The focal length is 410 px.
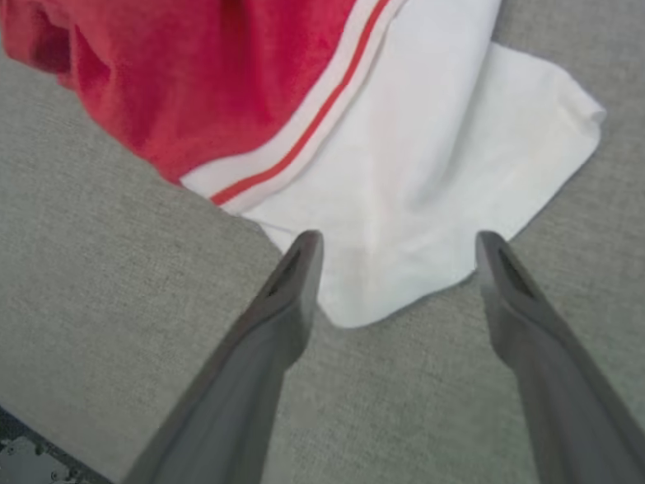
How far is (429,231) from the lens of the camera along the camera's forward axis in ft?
0.44

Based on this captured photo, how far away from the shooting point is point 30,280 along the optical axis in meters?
0.19

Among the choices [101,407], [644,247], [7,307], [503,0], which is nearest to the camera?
[644,247]

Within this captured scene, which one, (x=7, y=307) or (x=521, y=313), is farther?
(x=7, y=307)

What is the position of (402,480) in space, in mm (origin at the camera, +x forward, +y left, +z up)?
(133, -26, -78)

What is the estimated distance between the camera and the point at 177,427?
0.07 m

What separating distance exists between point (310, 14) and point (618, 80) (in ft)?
0.39

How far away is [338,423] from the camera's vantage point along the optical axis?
0.466ft

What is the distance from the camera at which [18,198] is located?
0.20 metres

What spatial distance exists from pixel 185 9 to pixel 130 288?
10.7 cm

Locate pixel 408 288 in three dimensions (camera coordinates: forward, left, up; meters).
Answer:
(0.134, -0.029, -0.016)

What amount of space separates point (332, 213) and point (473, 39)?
78 millimetres

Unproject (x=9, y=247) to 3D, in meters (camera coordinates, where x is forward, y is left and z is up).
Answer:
(0.200, 0.138, -0.002)

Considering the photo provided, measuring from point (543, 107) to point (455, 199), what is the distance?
0.05m

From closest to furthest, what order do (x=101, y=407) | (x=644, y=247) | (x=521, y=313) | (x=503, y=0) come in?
(x=521, y=313)
(x=644, y=247)
(x=503, y=0)
(x=101, y=407)

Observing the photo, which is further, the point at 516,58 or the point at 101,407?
the point at 101,407

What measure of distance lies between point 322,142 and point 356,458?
11.1cm

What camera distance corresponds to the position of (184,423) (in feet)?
0.22

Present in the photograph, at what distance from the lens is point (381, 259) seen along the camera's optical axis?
138mm

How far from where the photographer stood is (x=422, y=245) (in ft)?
0.44

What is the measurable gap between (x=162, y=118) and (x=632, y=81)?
16.7 cm

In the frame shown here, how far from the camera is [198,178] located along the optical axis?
0.16m

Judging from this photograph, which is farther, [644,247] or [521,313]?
[644,247]
